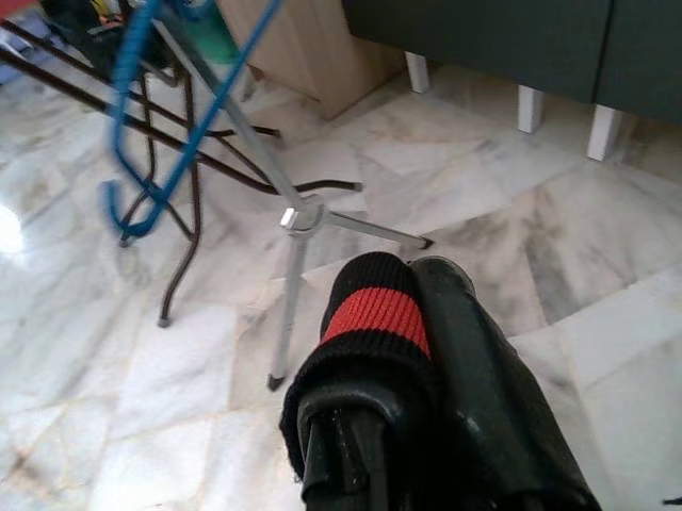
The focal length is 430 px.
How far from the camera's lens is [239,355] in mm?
912

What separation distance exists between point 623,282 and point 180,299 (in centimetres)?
96.1

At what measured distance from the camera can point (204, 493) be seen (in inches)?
29.73

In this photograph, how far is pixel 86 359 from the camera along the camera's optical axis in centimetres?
104.4

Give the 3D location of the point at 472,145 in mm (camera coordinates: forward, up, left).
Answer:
(1101, 274, -340)

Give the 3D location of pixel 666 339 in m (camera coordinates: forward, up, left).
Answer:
(0.689, -0.141, -0.527)

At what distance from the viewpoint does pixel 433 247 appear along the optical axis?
3.073 ft

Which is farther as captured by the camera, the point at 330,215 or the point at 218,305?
the point at 218,305

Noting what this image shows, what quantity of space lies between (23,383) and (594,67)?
1414mm

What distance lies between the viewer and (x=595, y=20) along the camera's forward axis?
672 mm

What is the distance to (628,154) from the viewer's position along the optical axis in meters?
0.933

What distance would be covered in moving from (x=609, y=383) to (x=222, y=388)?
0.699 m

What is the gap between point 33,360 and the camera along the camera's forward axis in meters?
1.107

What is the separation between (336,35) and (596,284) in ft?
3.093

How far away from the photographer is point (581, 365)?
702 mm

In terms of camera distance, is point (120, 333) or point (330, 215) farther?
point (120, 333)

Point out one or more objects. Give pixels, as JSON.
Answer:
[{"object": "red-and-black ribbed band", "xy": [374, 308]}]
